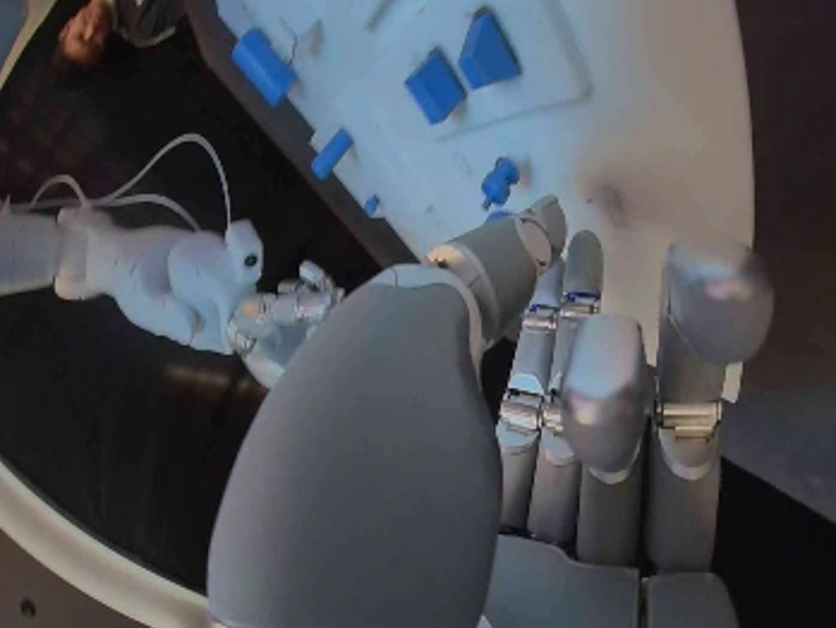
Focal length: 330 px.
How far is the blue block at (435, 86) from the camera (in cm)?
12.2
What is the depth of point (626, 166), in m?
0.116
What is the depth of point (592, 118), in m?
0.110
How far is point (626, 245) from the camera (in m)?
0.151
